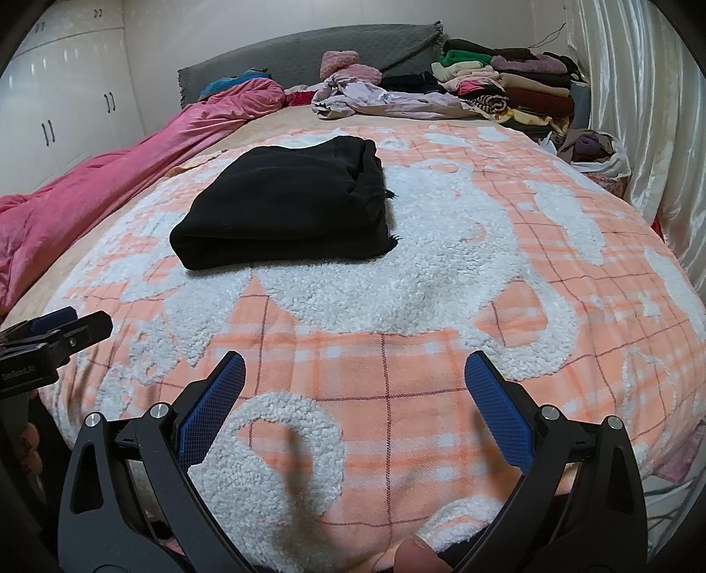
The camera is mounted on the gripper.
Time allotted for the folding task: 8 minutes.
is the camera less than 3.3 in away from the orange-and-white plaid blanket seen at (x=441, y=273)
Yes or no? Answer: No
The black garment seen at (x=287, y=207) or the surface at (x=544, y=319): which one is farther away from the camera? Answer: The black garment seen at (x=287, y=207)
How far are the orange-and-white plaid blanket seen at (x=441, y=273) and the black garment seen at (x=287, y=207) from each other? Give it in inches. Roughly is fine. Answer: 5 in
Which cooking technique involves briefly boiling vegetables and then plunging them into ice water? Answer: Blanching
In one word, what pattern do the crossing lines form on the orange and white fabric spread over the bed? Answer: Plaid
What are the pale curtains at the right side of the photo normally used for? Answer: Covering a window for privacy or shade
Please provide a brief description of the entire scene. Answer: The photo shows a bed with an orange and white covering, on which a folded black cloth rests. A pink cover lies along the left side, and a pile of folded fabrics stands at the far right near pale curtains. Two gripper jaws with blue pads are visible in the foreground.
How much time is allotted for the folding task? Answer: 8 minutes
